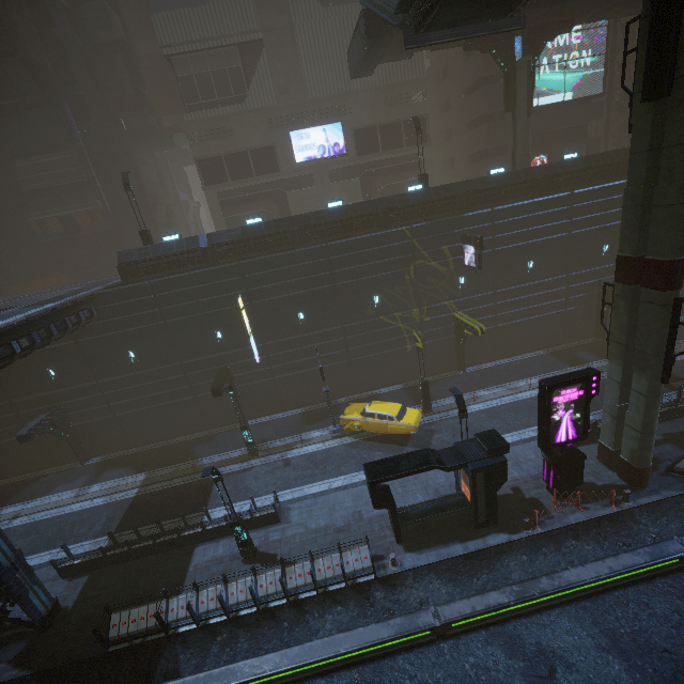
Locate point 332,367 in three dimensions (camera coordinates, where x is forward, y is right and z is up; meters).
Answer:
(26.42, -0.70, -1.94)

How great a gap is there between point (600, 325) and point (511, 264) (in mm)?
9839

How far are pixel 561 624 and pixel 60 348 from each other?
30.6 m

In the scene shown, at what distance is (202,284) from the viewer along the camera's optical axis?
2312 centimetres

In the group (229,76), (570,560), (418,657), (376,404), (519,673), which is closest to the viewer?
(519,673)

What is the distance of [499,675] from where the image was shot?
11234 mm

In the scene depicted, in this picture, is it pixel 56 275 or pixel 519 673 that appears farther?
pixel 56 275

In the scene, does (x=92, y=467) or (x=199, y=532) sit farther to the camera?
(x=92, y=467)

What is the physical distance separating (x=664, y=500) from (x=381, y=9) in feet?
84.6

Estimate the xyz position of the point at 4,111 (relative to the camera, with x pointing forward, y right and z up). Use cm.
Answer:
(2841, -2801, 1913)

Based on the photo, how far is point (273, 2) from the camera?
99.8 ft

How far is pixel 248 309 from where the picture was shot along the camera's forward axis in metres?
24.0

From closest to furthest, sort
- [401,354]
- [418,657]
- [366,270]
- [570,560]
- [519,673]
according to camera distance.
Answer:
[519,673] → [418,657] → [570,560] → [366,270] → [401,354]

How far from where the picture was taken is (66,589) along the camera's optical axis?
16047 mm

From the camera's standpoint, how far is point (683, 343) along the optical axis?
83.2ft

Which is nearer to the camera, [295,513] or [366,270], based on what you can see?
[295,513]

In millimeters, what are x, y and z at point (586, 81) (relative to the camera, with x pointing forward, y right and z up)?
(31688, 22627, 24112)

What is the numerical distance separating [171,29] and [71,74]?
31.9 feet

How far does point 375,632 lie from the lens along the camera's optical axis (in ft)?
40.7

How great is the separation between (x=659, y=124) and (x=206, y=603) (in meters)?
23.9

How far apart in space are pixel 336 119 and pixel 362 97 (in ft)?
10.8

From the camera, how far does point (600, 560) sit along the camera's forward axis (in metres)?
13.2

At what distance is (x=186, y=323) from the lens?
23.8 metres
